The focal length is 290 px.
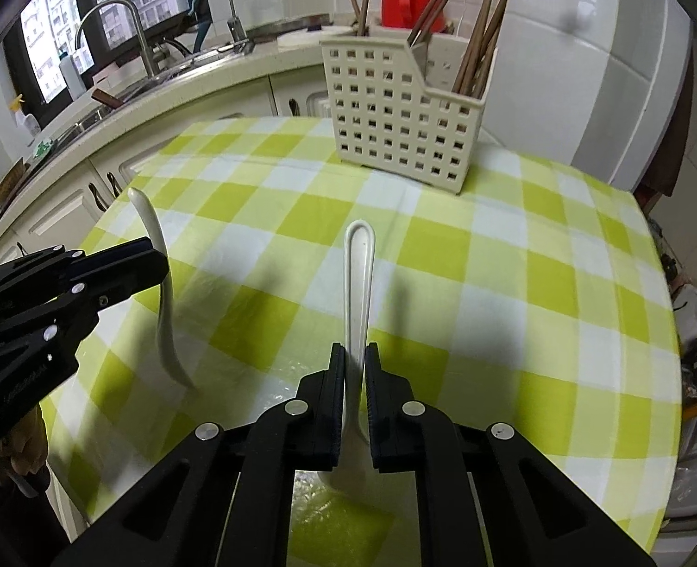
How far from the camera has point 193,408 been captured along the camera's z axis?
17.3cm

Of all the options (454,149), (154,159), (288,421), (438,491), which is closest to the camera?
(438,491)

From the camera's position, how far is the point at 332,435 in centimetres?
7.3

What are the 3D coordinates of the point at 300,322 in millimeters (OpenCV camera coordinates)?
(-35, 29, 205)

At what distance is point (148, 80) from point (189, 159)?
62.2 cm

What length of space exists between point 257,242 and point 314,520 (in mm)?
228

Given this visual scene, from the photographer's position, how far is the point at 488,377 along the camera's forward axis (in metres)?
0.17

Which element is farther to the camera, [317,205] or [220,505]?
[317,205]

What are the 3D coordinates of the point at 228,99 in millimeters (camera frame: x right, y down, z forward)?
(-234, -354, 432)

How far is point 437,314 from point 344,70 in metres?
0.22

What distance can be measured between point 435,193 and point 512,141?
1.259 feet

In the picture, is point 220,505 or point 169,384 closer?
point 220,505

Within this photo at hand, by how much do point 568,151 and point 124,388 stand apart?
2.183 ft

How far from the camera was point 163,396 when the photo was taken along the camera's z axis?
178 mm

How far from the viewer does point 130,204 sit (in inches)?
12.66

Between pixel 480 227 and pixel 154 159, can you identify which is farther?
pixel 154 159

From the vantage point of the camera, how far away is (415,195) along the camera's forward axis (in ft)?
0.88

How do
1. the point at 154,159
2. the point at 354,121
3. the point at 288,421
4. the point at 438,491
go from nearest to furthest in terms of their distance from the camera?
the point at 438,491 → the point at 288,421 → the point at 354,121 → the point at 154,159

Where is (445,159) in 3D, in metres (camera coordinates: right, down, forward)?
(0.089, -0.114, 0.235)

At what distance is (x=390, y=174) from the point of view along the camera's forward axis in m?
0.29

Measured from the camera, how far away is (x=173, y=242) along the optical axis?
0.26 meters

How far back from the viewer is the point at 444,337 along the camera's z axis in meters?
0.19

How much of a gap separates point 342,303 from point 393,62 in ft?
0.65
